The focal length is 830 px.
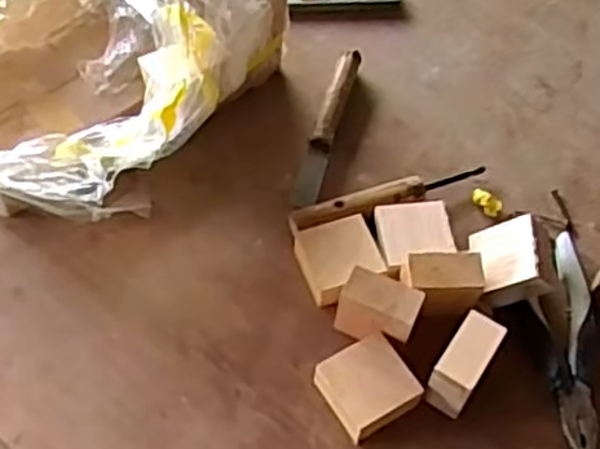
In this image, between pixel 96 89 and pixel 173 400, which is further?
pixel 96 89

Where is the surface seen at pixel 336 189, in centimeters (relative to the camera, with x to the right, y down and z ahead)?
(3.3, -3.2, 75.9)

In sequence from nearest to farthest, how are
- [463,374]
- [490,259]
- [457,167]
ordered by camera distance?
[463,374]
[490,259]
[457,167]

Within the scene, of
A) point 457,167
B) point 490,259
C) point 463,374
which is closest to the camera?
point 463,374

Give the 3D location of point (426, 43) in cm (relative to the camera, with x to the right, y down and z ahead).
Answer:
(13.0, -18.6, 86.0)

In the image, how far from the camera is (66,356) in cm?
65.9

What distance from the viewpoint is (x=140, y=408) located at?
2.096ft

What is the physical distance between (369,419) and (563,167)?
31.5 centimetres

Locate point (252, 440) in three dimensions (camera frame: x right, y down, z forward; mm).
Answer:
(-36, 164, 632)

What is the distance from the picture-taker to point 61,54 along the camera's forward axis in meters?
0.754

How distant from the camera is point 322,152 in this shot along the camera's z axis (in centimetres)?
76.9

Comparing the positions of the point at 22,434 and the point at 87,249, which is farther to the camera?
the point at 87,249

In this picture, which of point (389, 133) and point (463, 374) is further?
point (389, 133)

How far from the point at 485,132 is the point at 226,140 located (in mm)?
246

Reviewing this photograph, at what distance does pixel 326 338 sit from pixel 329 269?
0.183ft

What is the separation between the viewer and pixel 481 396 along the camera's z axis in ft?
2.175

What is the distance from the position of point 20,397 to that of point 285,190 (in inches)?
11.26

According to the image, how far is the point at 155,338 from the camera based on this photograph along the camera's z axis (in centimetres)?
67.3

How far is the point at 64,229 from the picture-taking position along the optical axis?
2.375 feet

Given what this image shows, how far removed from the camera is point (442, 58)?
2.783ft

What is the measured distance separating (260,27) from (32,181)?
0.241 m

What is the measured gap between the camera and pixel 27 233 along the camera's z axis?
0.719 m

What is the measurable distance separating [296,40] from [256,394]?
1.252 feet
